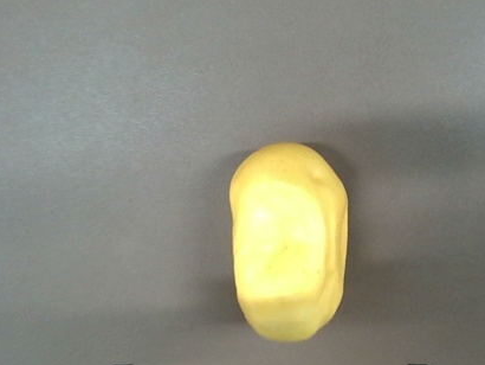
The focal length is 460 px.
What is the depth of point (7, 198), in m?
0.243
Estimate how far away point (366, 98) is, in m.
0.234
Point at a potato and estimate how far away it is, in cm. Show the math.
Pixel: (286, 241)
Edge pixels: (289, 142), (289, 341)
Span in the image = 341 − 142 = 199 px
True span ≈ 9.3 cm
Distance from the camera = focal length × true span ÷ span in the image = 460 × 9.3 ÷ 199 = 21.5 cm
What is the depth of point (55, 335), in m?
0.258
